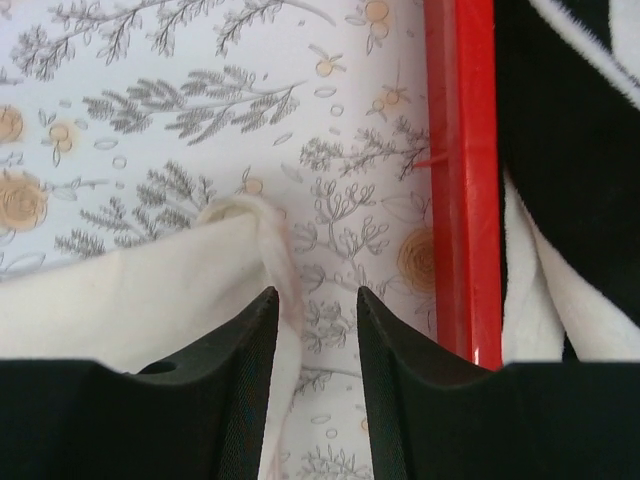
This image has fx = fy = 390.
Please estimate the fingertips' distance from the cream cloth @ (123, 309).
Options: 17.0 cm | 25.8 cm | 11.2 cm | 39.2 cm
11.2 cm
